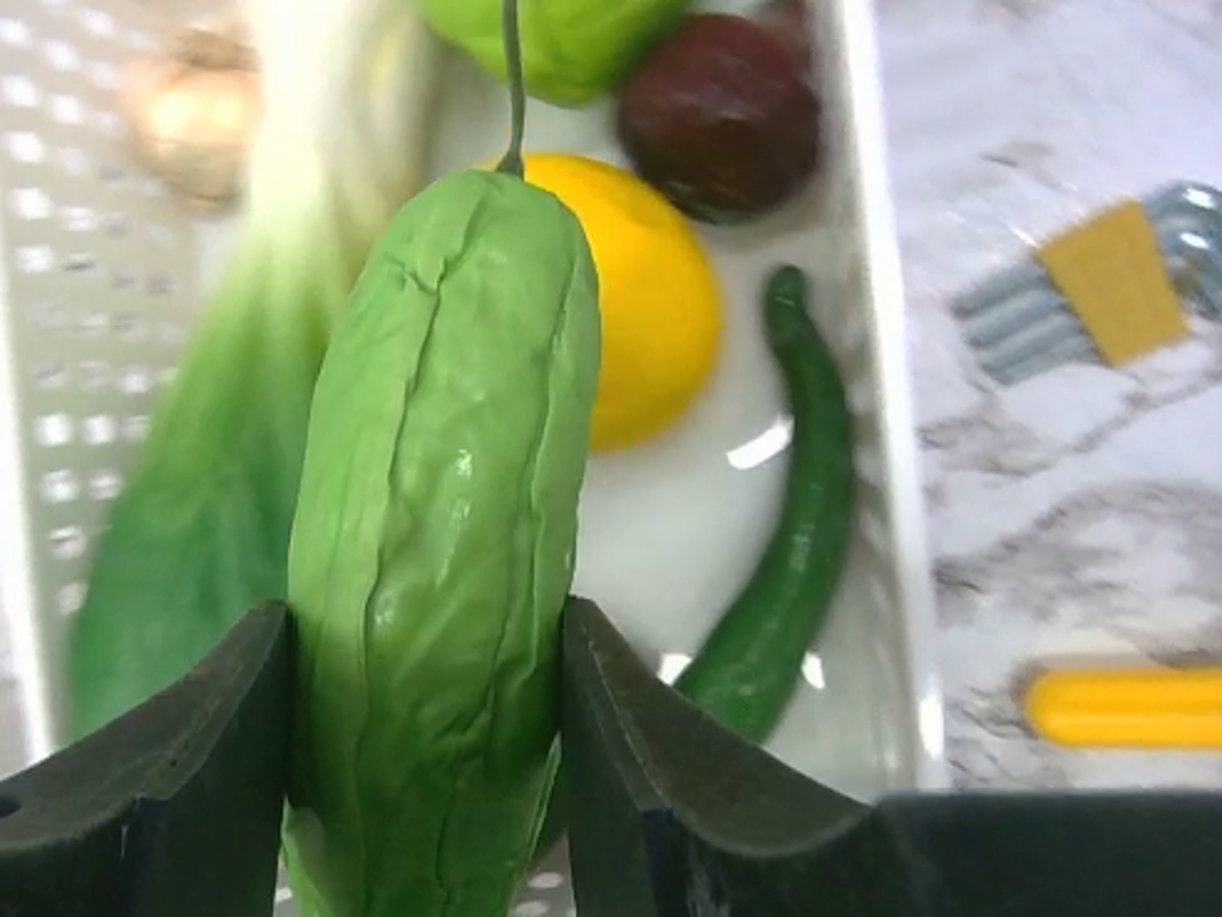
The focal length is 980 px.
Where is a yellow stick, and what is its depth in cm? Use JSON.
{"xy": [1151, 702], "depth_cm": 21.8}
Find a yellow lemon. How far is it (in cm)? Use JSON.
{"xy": [654, 304], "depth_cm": 21.2}
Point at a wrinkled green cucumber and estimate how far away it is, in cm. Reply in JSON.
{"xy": [430, 540], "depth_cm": 12.9}
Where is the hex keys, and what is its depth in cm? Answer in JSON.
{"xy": [1101, 279], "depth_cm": 22.5}
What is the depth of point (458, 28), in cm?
23.0
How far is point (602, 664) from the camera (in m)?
0.112
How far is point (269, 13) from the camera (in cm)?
23.9
